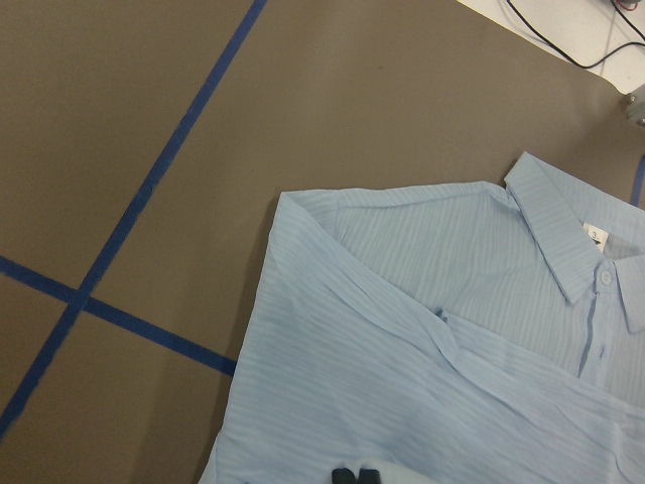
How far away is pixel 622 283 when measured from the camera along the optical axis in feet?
1.39

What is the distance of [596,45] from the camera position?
0.65m

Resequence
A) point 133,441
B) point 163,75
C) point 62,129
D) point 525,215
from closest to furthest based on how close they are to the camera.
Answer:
point 133,441, point 62,129, point 163,75, point 525,215

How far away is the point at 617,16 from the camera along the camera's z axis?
0.67 metres

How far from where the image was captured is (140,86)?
36.3cm

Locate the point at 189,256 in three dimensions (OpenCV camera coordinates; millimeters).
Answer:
(-96, 9, 338)

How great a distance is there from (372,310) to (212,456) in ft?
0.50

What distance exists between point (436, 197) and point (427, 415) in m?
0.18

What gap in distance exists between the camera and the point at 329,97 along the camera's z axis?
0.40 metres

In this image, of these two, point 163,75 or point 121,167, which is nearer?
point 121,167

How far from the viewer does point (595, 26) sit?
0.66 m

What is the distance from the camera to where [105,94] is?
13.94 inches

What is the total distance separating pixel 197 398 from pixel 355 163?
8.57 inches

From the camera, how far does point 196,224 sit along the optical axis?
0.35 meters

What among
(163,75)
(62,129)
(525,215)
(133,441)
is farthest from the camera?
(525,215)

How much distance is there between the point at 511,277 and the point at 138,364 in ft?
0.99

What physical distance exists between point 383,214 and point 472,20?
0.23 meters

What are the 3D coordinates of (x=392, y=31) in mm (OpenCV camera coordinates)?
(65, -198, 435)

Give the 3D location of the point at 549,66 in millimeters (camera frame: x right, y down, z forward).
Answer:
(229, -181, 472)

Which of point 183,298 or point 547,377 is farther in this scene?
point 547,377

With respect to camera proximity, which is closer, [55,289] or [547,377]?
[55,289]

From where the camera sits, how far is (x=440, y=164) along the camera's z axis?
0.41m

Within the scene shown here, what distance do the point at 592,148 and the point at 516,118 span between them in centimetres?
8.5
